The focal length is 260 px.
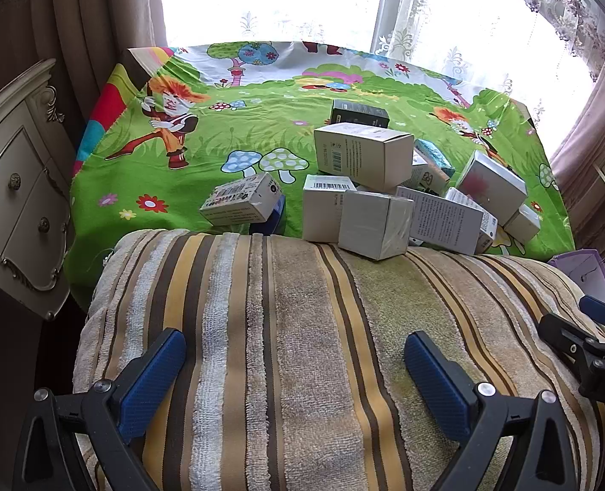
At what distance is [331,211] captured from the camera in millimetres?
186

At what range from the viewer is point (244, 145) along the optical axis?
1.049 feet

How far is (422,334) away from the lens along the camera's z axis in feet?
0.317

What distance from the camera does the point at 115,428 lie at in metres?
0.043

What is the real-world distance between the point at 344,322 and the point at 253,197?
0.114 m

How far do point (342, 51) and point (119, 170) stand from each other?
624mm

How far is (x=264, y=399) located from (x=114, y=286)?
0.368ft

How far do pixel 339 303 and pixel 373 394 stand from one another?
0.158 ft

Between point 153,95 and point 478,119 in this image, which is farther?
point 478,119

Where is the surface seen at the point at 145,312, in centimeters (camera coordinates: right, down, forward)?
(-7.8, 3.3, 11.0)

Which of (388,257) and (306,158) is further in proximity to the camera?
(306,158)

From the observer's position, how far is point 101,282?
0.438 feet

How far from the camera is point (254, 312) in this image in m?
0.114

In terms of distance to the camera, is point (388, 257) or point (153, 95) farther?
point (153, 95)

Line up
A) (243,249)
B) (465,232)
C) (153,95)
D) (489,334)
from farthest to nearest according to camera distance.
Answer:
1. (153,95)
2. (465,232)
3. (243,249)
4. (489,334)

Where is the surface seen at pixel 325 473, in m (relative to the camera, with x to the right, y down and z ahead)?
(0.008, 0.076, 0.062)

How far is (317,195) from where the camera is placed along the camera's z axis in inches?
7.22

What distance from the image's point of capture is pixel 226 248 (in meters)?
0.154

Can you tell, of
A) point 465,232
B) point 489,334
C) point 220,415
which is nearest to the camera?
point 220,415

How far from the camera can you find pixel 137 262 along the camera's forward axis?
0.464ft

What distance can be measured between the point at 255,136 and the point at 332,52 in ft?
1.458

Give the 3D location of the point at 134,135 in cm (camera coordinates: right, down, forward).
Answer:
(-23.4, -15.8, 28.9)

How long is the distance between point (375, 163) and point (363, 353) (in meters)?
0.177
